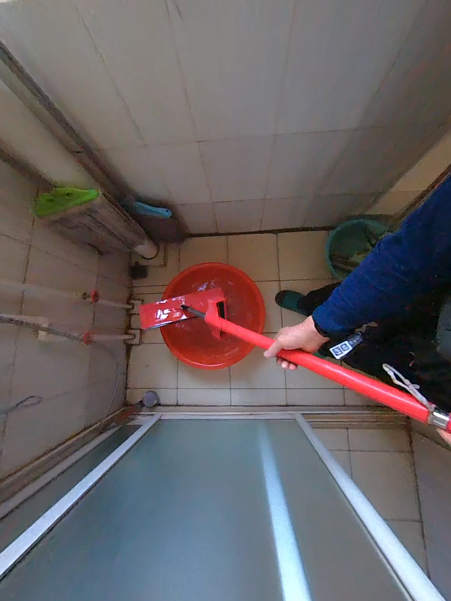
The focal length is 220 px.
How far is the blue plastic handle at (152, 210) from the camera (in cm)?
92.4
